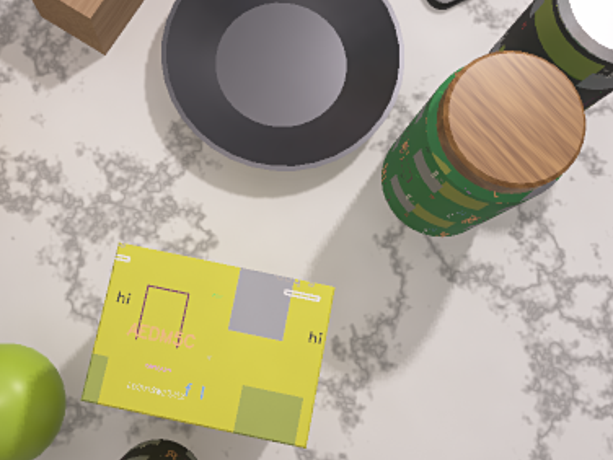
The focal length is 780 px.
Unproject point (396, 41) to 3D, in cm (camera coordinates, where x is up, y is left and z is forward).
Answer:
(11.5, -5.4, 47.3)

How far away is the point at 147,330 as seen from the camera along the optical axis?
1.046 ft

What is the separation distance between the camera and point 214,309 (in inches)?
12.71

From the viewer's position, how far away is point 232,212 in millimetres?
470

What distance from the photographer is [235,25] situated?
484mm

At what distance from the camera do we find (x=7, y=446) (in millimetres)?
385

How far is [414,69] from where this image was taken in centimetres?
49.5

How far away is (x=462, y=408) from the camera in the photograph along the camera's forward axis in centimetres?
46.6

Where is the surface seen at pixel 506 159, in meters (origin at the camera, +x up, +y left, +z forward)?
(0.032, -0.087, 0.349)

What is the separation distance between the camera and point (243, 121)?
1.551 feet

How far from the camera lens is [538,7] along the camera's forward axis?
0.406 meters
